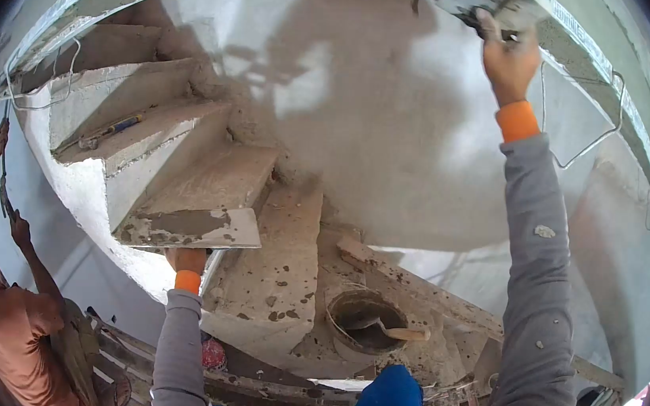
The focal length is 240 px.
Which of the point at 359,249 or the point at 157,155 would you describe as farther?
the point at 359,249

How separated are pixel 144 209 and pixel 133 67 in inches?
18.99

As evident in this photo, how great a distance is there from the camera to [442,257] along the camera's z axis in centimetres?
147.4

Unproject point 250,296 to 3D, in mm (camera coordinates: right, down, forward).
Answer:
(-207, 255, 615)

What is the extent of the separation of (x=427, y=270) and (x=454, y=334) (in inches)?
42.98

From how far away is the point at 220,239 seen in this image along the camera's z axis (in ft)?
1.432

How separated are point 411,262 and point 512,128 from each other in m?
1.377

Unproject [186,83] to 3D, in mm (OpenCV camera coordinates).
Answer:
(-649, -567, 907)

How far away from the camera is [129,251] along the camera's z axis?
442 mm

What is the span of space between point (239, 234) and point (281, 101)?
74.8 centimetres

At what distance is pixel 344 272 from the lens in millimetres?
1058

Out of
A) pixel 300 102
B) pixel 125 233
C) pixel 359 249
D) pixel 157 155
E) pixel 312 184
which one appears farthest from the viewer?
pixel 312 184

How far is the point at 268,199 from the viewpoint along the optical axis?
108.9cm

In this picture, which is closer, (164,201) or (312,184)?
(164,201)

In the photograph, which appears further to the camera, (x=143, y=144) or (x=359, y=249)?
(x=359, y=249)

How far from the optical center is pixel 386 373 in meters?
0.522

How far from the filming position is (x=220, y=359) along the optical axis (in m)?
2.013

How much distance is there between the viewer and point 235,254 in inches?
28.95

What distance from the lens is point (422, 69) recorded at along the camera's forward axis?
0.906 meters

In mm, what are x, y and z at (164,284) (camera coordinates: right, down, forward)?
(-417, 206, 503)

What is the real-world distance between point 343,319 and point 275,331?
0.776 feet

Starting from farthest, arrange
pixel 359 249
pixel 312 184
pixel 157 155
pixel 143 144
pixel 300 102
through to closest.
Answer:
pixel 312 184 → pixel 359 249 → pixel 300 102 → pixel 157 155 → pixel 143 144

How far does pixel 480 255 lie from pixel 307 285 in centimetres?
142.8
